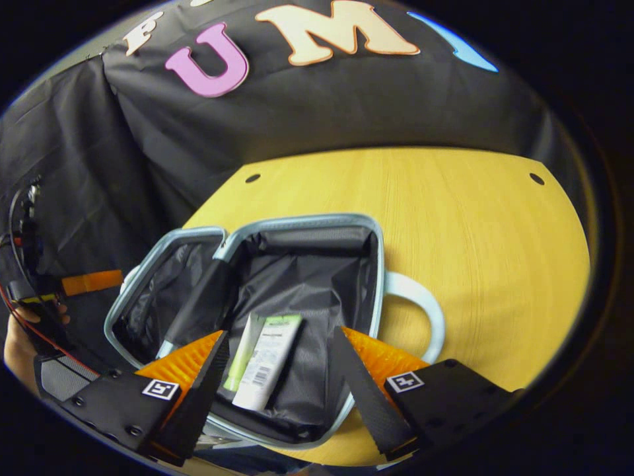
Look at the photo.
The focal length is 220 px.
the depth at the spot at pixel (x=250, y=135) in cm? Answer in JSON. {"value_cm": 53.8}
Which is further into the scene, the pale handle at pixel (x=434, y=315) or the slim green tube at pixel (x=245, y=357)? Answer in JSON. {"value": "slim green tube"}
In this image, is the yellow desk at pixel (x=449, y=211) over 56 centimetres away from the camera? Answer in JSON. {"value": false}
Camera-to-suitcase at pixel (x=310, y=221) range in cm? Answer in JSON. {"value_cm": 29.8}
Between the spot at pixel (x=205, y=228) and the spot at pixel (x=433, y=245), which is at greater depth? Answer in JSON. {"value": "spot at pixel (x=205, y=228)"}
